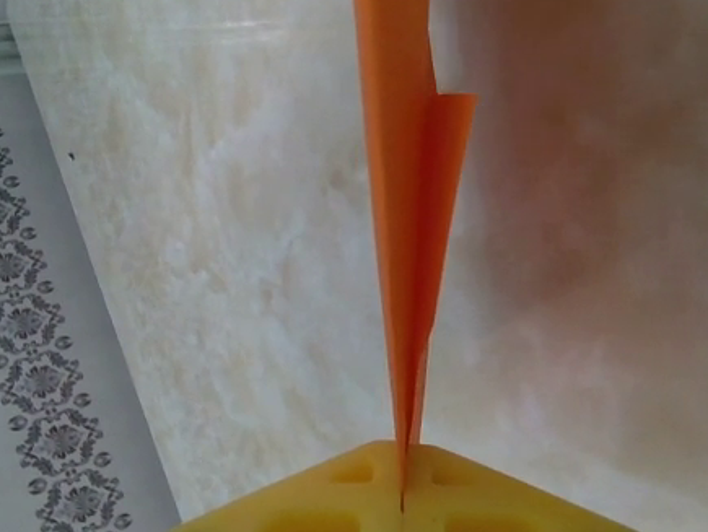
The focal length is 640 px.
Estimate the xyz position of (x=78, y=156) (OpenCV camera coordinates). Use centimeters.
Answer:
(-24.5, -9.8, 58.6)

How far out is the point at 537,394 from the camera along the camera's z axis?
17.6cm

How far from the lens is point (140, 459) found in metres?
0.633

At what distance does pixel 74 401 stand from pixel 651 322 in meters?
0.607

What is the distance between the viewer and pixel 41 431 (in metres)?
0.615

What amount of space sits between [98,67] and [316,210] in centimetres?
28.9

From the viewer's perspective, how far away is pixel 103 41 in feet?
1.410

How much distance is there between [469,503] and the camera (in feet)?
0.239

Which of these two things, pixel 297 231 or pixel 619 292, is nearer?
pixel 619 292

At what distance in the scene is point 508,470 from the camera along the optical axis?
0.644 feet

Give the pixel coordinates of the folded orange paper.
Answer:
[407, 171]

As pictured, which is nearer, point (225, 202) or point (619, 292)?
point (619, 292)

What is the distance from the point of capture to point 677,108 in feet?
0.398

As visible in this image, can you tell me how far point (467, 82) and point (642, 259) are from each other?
0.213ft

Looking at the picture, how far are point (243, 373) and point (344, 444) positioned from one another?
0.340ft

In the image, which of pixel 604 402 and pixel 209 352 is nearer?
pixel 604 402

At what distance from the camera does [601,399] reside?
158 millimetres

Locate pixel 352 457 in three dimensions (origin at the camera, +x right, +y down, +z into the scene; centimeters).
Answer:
(0.0, 2.5, 8.6)
